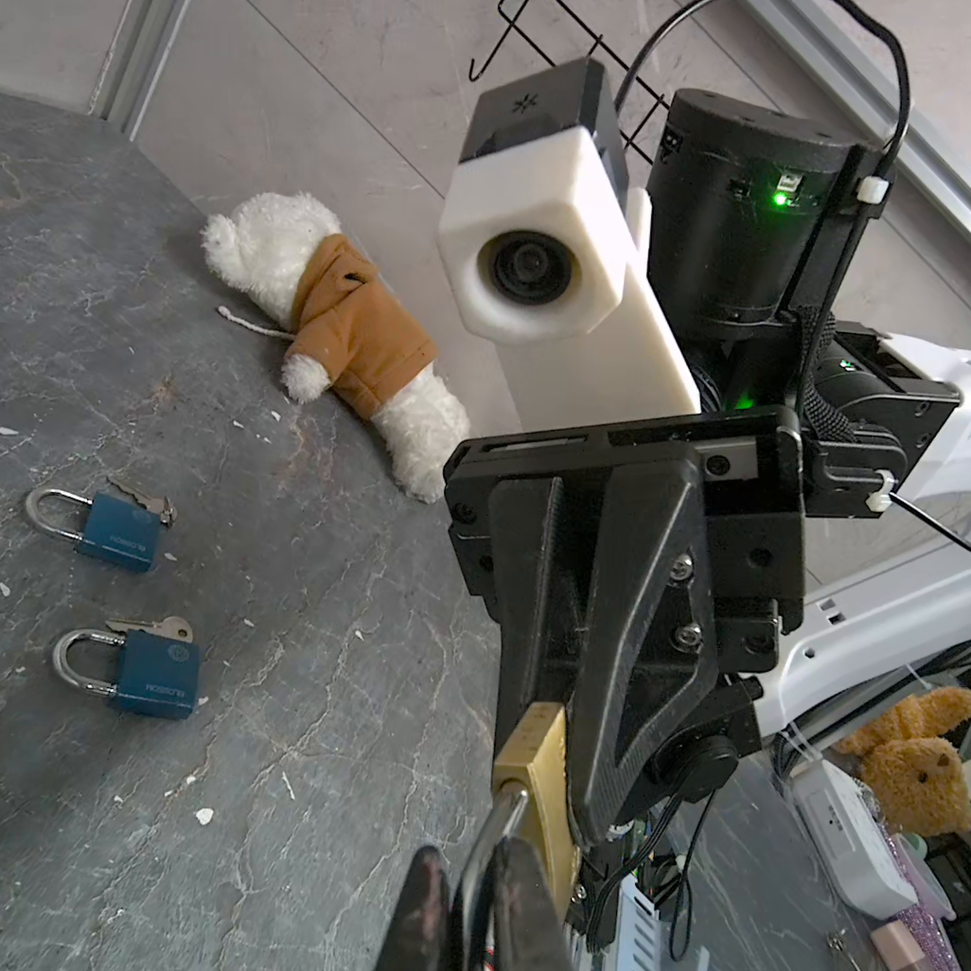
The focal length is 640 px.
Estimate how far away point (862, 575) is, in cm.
42.0
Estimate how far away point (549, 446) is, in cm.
18.2
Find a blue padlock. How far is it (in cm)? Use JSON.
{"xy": [159, 662], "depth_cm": 30.5}
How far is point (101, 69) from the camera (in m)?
0.68
